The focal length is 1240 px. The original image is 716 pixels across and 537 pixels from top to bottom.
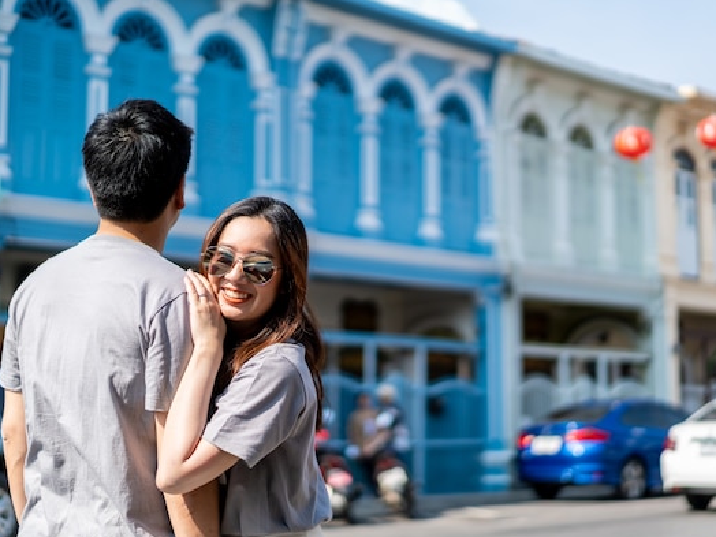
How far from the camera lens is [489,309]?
66.6 ft

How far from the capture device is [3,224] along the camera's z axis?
14.9m

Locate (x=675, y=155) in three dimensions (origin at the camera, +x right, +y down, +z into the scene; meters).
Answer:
(6.28, -2.24, 24.58)

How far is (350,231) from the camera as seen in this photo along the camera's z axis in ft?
61.0

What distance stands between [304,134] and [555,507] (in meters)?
6.38

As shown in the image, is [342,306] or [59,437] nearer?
[59,437]

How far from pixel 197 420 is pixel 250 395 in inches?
5.0

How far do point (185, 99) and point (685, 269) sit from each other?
12.0 meters

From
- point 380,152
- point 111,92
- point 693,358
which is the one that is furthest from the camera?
point 693,358

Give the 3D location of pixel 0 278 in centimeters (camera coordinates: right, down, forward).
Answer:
(-465, 12, 1621)

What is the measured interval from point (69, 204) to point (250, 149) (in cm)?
320

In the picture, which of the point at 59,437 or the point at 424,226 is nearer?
the point at 59,437

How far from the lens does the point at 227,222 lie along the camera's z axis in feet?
9.53

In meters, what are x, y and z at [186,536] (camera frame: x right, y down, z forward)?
(-0.35, 0.55, 2.55)

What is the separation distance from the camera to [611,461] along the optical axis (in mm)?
16854

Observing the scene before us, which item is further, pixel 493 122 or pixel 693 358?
pixel 693 358

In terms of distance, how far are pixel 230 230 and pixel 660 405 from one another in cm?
1634

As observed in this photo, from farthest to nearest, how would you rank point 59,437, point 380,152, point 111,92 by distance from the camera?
point 380,152
point 111,92
point 59,437

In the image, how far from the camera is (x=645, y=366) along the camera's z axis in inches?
934

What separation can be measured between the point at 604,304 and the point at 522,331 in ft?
5.63

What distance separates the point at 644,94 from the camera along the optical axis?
23.3m

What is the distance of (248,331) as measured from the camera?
2824 mm

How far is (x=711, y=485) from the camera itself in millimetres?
14092
